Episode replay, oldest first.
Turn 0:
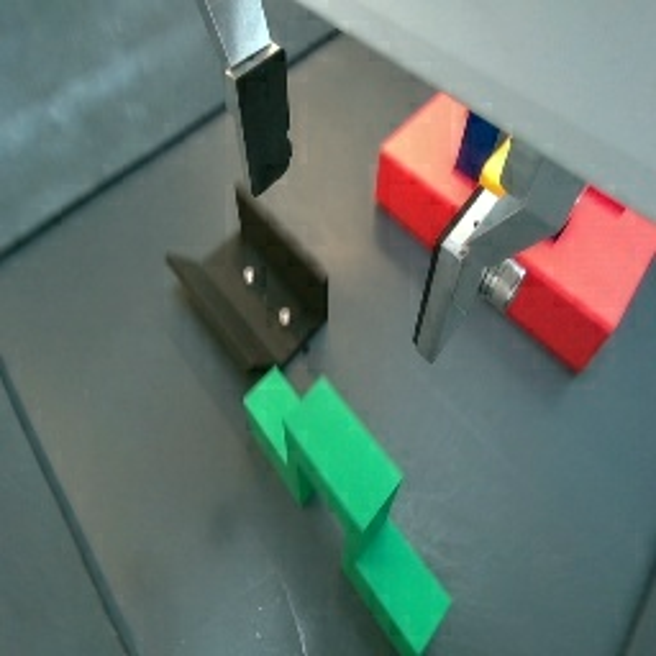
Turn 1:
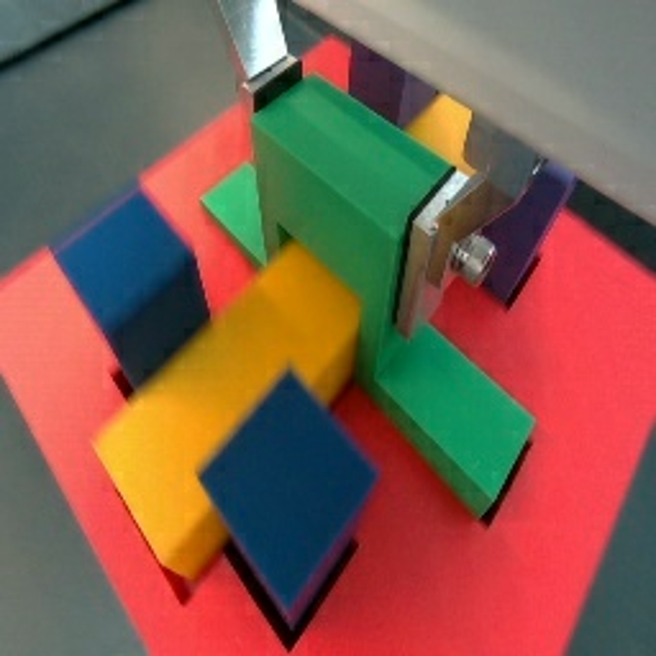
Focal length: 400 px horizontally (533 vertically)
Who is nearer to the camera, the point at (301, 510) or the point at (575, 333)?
the point at (301, 510)
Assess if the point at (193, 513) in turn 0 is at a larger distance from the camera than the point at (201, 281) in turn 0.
no
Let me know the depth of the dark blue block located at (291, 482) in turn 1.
8.9 cm
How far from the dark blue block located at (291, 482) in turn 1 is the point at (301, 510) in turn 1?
0.5 cm
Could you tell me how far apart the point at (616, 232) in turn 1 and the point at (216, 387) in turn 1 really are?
25.9 cm
